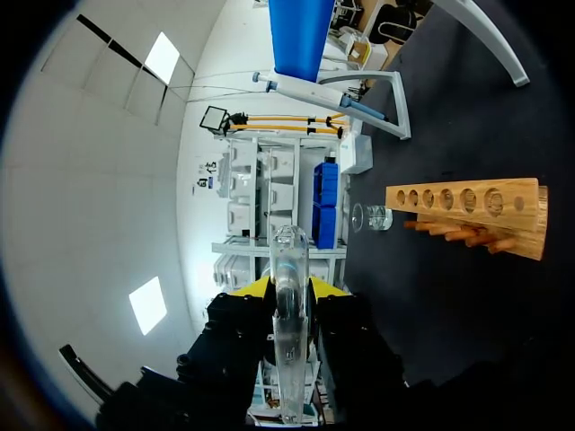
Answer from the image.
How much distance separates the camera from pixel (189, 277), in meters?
2.490 m
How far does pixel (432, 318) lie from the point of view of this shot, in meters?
0.207 m
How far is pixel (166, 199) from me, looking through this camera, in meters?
2.153 m
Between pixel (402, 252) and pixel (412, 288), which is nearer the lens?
pixel (412, 288)
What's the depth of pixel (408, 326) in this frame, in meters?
0.268 m
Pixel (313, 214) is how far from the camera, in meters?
2.375 m
